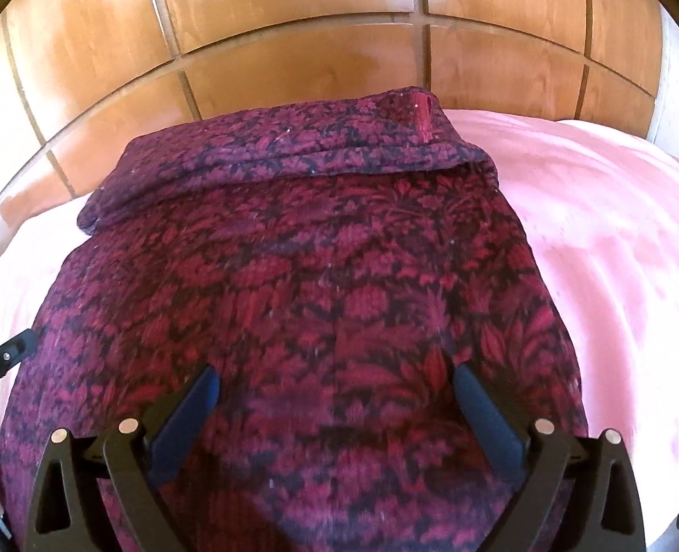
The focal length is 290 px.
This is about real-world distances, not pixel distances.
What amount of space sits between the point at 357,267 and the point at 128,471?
124 mm

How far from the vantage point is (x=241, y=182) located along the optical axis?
8.04 inches

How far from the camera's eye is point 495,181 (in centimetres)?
18.2

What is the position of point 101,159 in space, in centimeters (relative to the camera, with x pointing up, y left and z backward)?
(26.0, 51.0, -42.4)

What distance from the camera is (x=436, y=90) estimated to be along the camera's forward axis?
419 mm

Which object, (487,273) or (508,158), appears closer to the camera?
(487,273)

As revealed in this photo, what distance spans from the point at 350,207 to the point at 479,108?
47.1 centimetres

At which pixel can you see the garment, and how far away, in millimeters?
(315, 272), 140 millimeters

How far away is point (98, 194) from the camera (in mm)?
218

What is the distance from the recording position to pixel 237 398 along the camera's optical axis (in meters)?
0.100

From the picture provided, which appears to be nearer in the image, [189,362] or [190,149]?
[189,362]

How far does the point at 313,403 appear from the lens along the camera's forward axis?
0.098m

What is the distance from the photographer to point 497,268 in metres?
0.128

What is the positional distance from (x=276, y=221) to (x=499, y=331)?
0.135m

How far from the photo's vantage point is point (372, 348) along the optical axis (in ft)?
0.364

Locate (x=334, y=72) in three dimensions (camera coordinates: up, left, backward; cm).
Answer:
(33.7, 0.7, -39.2)

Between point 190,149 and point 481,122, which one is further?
point 481,122

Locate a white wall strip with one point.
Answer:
[676,90]

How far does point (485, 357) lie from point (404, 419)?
4.1cm
